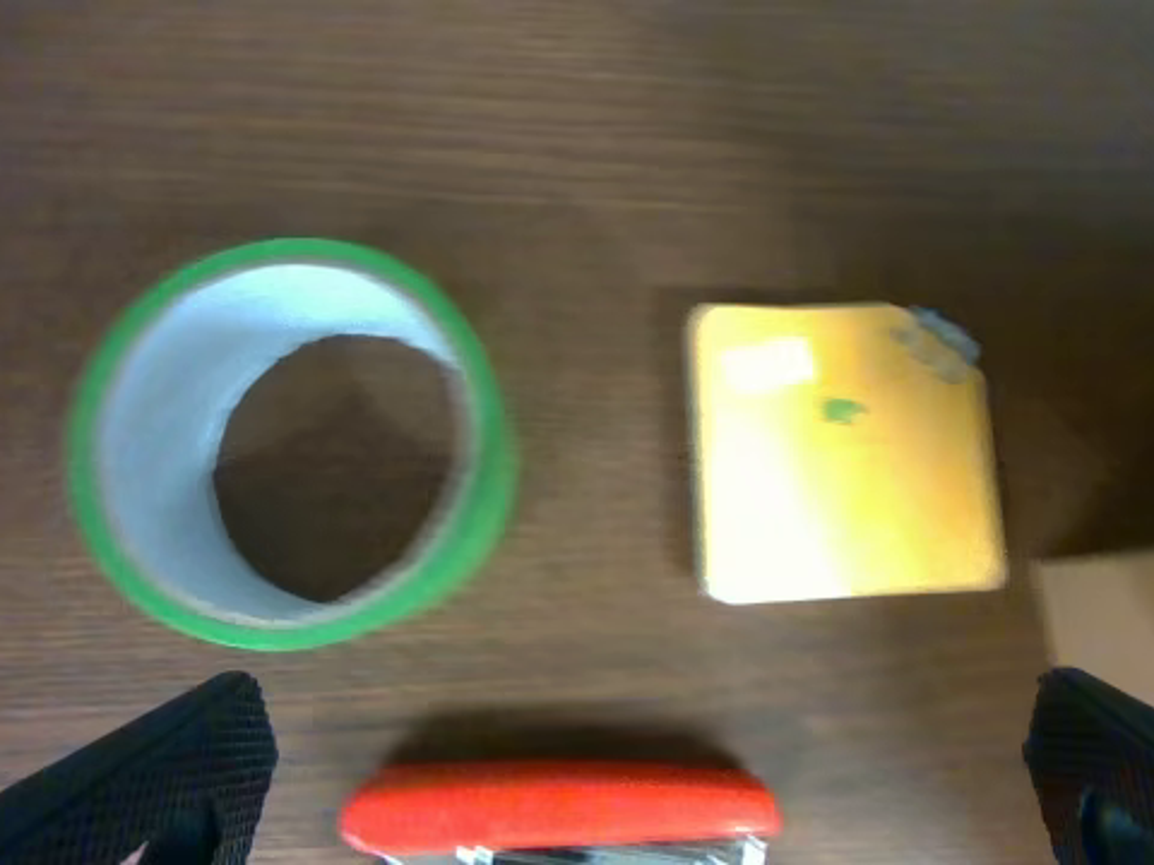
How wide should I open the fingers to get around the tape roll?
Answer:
89 millimetres
